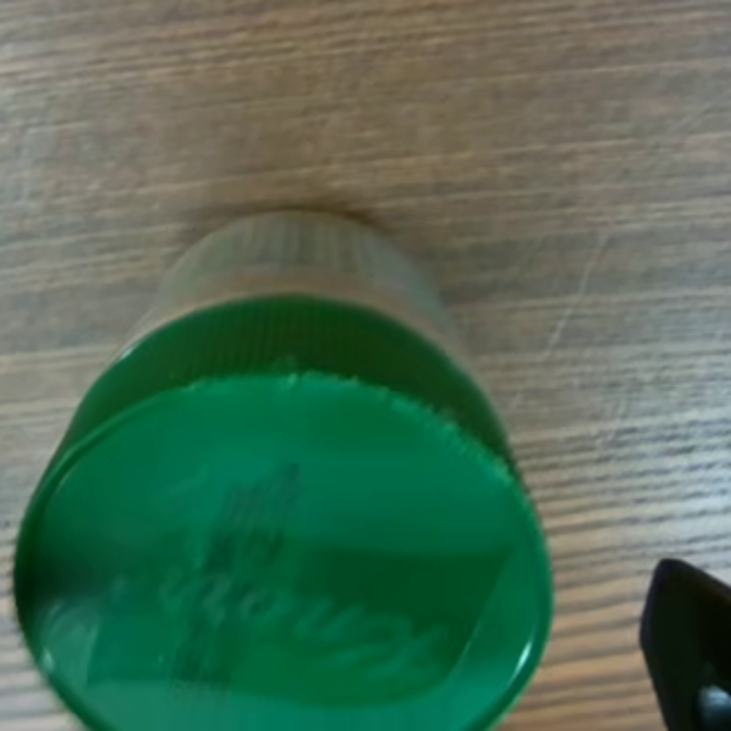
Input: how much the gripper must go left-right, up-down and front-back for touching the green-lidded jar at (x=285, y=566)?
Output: 0 centimeters left / 1 centimeter up / 1 centimeter back
